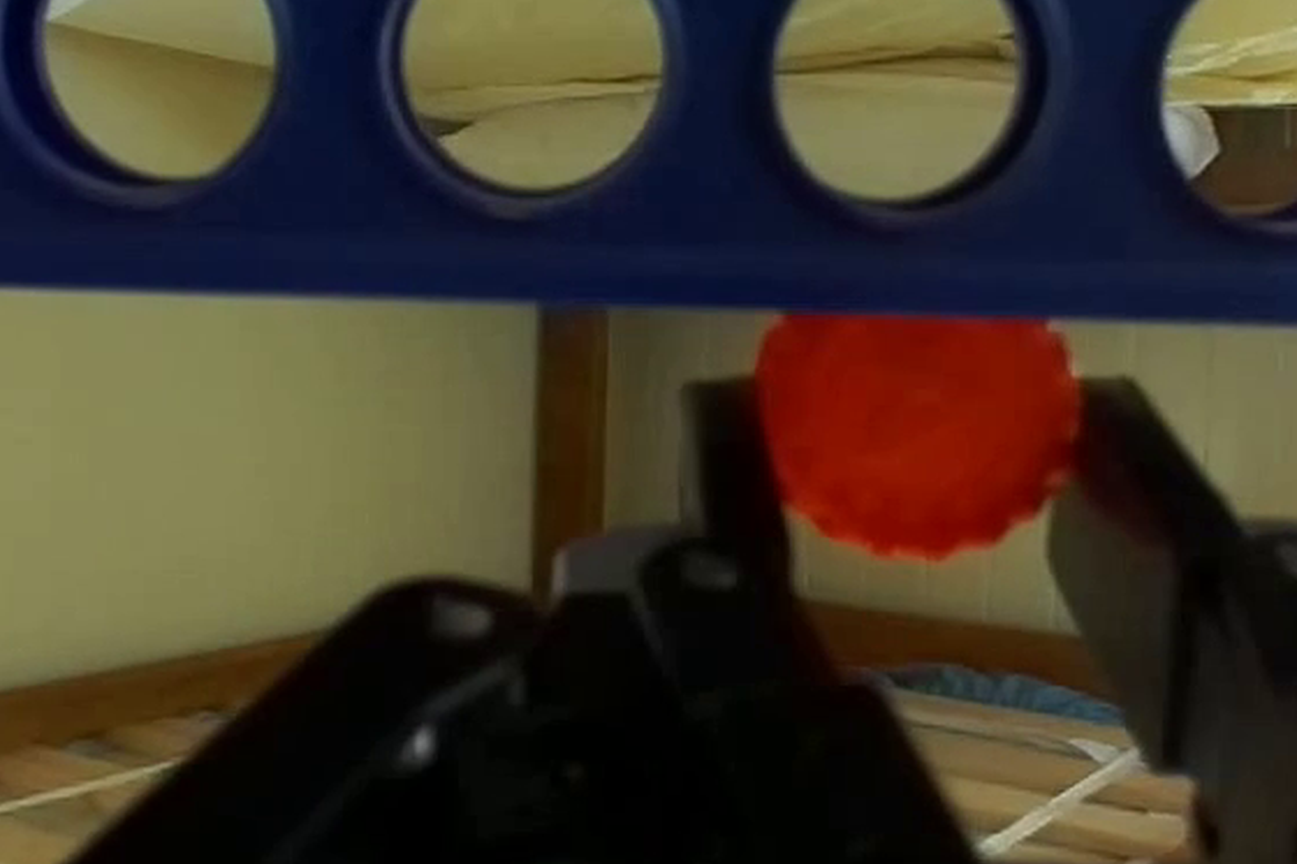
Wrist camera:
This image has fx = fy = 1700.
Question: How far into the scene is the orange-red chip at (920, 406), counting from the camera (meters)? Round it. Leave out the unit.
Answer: 0.16

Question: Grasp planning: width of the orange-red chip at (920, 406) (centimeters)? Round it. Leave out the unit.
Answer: 3

